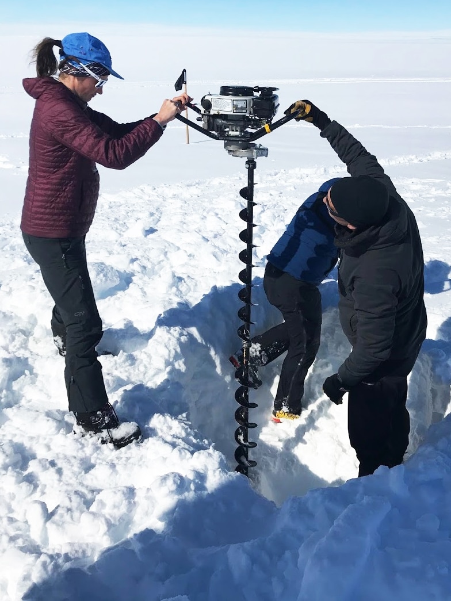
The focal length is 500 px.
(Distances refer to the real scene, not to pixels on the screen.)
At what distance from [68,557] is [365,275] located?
1791mm

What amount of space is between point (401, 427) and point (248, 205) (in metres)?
1.61

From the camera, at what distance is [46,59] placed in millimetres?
2566

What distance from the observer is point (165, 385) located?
11.2ft

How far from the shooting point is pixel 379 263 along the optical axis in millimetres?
2324

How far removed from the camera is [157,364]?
140 inches

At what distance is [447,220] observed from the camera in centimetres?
761

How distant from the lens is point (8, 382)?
3348 millimetres

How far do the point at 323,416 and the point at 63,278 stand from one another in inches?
91.6

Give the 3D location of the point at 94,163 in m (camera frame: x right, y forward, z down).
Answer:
(-0.73, 2.76, -0.76)

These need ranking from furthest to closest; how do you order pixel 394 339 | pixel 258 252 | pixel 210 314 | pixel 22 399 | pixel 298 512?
pixel 258 252, pixel 210 314, pixel 22 399, pixel 394 339, pixel 298 512

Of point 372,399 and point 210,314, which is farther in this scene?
point 210,314

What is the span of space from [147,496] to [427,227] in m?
6.20

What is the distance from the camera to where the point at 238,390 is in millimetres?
3422

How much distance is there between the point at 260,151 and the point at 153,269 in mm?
2925

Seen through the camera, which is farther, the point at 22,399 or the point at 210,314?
the point at 210,314

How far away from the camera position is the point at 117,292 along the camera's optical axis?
15.8ft

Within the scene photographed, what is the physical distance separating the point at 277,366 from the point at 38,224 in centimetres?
242

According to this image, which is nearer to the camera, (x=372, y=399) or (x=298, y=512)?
(x=298, y=512)

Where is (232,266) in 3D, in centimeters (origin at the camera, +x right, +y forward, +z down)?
(8, 542, -37)

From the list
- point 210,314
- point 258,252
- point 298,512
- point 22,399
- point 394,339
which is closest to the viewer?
point 298,512

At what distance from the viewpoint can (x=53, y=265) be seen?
273 cm

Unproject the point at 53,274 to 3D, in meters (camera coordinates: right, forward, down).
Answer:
(-0.95, 2.74, -0.14)
